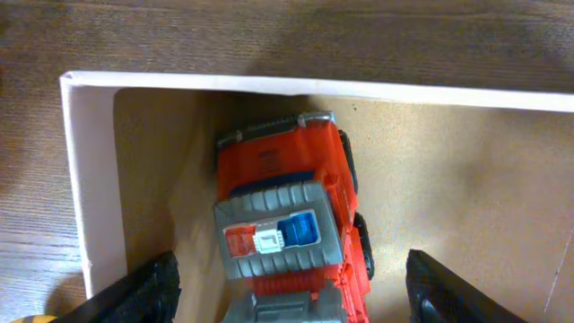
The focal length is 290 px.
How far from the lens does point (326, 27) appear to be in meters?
0.143

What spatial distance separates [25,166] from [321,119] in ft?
0.642

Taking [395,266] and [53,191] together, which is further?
[53,191]

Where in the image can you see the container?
(90, 179)

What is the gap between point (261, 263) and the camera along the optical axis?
3.75 inches

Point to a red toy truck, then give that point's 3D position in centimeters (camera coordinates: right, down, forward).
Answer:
(287,206), at (0.1, 1.5, 9.4)

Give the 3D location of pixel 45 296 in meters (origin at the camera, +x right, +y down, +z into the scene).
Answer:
(-0.172, 0.098, 0.208)

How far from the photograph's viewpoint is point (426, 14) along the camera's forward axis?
136 mm

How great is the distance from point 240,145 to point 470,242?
0.449 feet

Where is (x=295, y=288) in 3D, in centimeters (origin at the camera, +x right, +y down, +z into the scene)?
(0.4, 4.2, 9.4)

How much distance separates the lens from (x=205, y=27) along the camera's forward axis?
151 millimetres

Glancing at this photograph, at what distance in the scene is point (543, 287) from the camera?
158mm

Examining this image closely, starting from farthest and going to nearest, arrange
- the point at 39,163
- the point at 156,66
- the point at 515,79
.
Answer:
the point at 39,163, the point at 156,66, the point at 515,79

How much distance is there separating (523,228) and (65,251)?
0.281 metres

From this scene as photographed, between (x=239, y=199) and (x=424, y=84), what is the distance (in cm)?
10.9

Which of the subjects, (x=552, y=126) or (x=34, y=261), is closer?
(x=552, y=126)

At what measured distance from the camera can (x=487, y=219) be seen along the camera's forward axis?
0.505ft

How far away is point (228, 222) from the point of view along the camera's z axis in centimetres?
9.6

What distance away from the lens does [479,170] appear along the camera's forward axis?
5.85 inches
